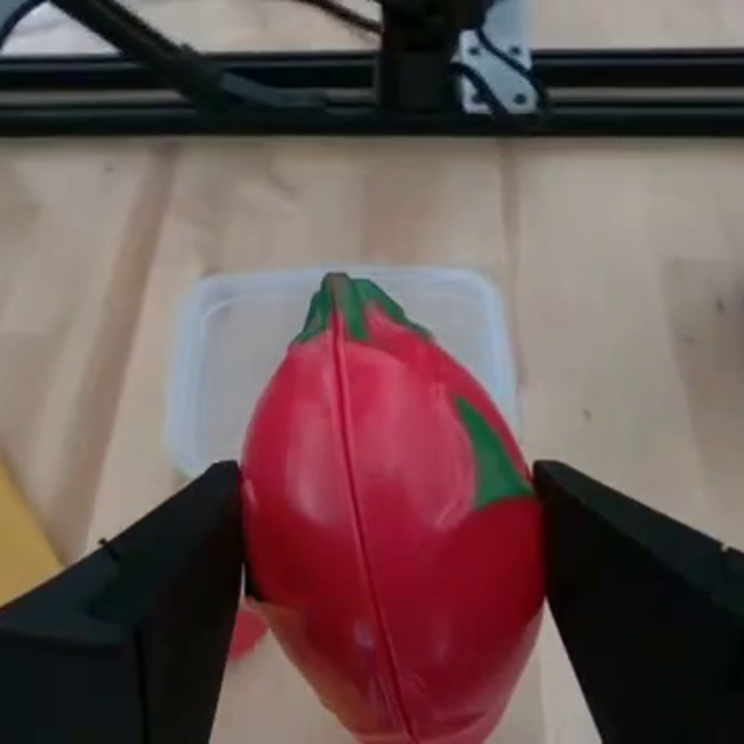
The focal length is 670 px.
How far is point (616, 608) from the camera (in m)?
0.079
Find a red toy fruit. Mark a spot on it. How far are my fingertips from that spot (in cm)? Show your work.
Where the fingertips would meet: pixel (387, 490), depth: about 10.9 cm
Red toy fruit: pixel (391, 507), depth: about 8.4 cm
Forward = object depth - fingertip depth = 8.4 - 10.9 = -2.5 cm
Right of the fingertips: about -0.2 cm
Down from the fingertips: about -0.2 cm
Distance = sqrt(forward^2 + right^2 + down^2) = sqrt((-2.5)^2 + (-0.2)^2 + (-0.2)^2) = 2.5 cm
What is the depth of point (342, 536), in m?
0.084
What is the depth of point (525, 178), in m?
0.465
